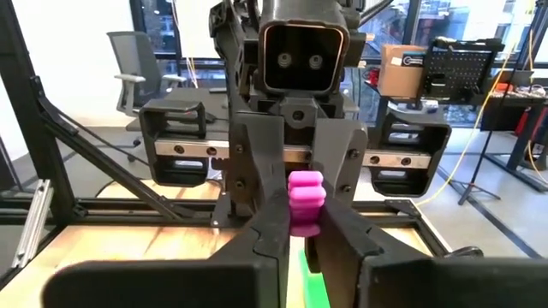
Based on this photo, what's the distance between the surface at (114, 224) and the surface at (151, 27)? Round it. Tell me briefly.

The distance is about 3.2 m.

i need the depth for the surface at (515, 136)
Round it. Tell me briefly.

The depth is 3.5 m.

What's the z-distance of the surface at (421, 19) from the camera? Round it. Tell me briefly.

About 3.1 m from the camera.

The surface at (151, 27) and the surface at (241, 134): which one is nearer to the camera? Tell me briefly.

The surface at (241, 134) is nearer the lens.

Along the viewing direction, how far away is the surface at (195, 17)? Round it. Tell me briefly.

It's about 2.8 m away.

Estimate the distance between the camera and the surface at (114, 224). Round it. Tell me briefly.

The camera is 0.6 m from the surface at (114, 224).

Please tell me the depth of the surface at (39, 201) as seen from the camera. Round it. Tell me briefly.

Close to 0.5 m.

